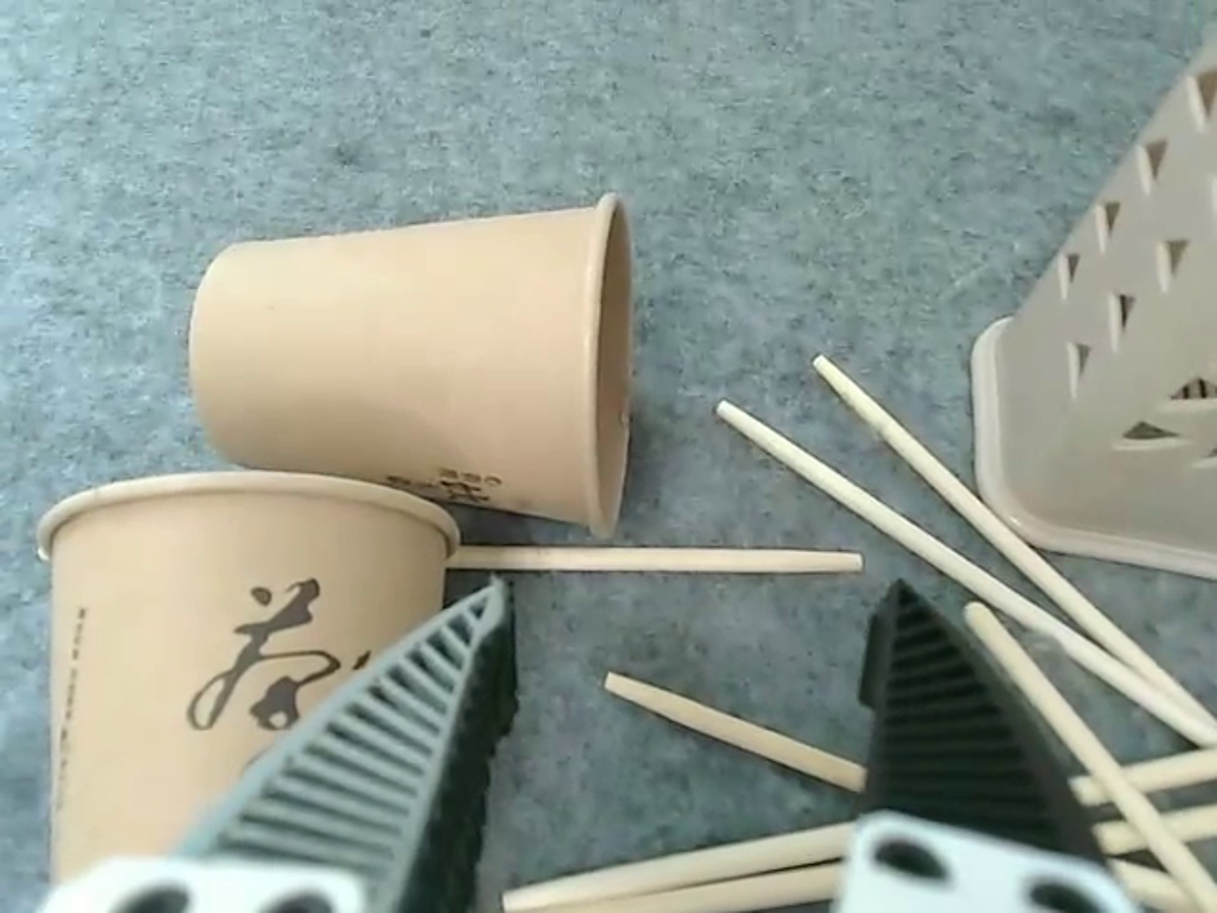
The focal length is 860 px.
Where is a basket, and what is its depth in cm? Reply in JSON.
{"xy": [1122, 381], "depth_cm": 15.6}
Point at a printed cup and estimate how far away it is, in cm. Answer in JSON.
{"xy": [212, 649], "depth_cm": 12.2}
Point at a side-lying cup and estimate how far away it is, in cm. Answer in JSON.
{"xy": [409, 364], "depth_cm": 15.4}
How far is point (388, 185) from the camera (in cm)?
24.4
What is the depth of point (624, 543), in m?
0.196
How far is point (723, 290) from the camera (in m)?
0.227
